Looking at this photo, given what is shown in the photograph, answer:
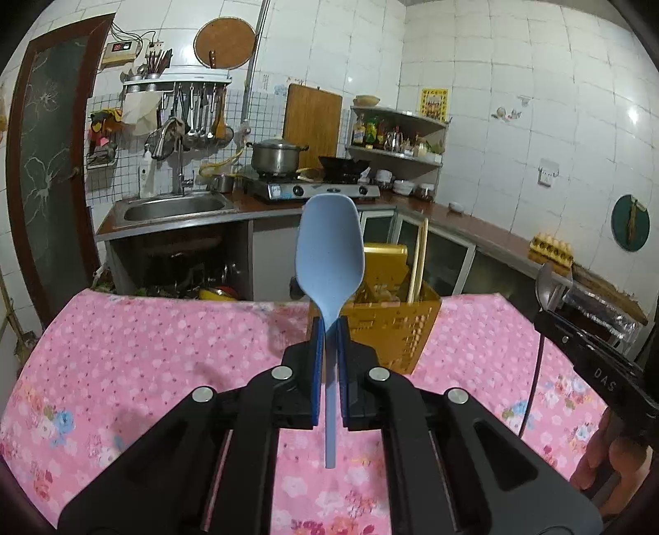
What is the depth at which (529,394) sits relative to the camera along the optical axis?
281 millimetres

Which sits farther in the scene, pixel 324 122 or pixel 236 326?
pixel 324 122

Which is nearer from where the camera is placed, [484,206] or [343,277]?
[343,277]

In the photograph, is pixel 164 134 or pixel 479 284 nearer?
pixel 164 134

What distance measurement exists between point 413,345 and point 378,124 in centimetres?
178.3

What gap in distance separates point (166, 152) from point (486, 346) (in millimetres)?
1514

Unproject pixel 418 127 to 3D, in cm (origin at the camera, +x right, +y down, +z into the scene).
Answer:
(69.4, -104.8, 170.4)

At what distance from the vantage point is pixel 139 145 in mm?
948

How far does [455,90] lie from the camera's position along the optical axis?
145.8 cm

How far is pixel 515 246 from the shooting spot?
1091mm

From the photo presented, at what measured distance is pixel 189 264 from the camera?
1.17 metres

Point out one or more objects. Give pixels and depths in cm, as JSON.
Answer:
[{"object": "yellow utensil basket", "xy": [391, 325], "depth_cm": 28.6}, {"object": "blue spoon", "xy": [330, 255], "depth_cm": 11.9}, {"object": "pink tablecloth", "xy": [144, 350], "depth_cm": 28.8}]

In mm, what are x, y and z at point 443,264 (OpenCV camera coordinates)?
(644, 16, 1333)

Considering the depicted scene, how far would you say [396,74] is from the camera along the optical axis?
5.774 ft

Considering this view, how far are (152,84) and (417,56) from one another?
6.739ft

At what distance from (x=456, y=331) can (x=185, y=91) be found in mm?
1480

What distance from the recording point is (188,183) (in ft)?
3.61

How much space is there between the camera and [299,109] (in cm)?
141.8
